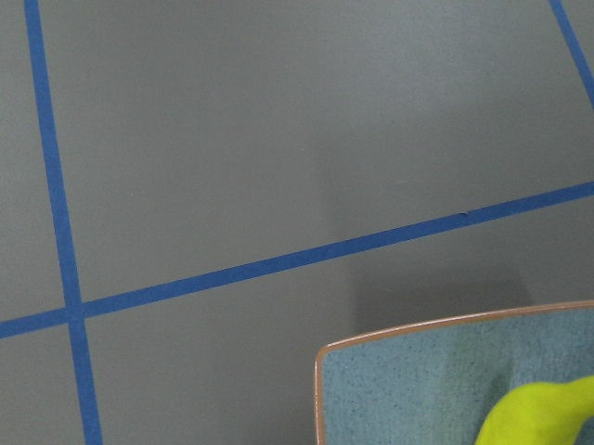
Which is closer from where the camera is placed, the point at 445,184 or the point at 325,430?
the point at 325,430

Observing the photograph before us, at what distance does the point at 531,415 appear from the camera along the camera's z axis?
0.707 feet

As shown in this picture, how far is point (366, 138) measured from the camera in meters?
0.31

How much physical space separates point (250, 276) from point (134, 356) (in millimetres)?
88

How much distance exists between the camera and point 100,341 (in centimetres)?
27.2

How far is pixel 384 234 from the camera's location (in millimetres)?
300

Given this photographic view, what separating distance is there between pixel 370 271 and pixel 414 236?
1.57 inches

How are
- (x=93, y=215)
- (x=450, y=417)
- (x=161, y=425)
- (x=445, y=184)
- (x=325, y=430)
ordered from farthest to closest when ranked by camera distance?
(x=445, y=184) → (x=93, y=215) → (x=161, y=425) → (x=450, y=417) → (x=325, y=430)

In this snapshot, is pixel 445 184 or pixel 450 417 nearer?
pixel 450 417

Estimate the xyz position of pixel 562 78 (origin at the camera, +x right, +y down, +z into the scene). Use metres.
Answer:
(0.209, -0.115, 0.337)

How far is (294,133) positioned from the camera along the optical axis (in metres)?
0.31

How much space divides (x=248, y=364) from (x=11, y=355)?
147 mm

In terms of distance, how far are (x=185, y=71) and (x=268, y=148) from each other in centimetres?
8.4

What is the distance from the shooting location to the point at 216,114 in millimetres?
308

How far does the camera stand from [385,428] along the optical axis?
0.23m

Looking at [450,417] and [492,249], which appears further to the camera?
[492,249]

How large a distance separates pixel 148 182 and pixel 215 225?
5.6 centimetres

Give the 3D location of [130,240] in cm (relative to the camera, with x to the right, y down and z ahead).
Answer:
(-11.1, 1.1, 28.6)

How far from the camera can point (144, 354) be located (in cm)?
27.2

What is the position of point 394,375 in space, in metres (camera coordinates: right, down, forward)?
(0.052, 0.080, 0.229)

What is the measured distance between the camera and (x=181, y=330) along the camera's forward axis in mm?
277

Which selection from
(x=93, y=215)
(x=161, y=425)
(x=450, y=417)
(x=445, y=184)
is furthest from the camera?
(x=445, y=184)

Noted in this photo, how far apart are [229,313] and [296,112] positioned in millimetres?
150
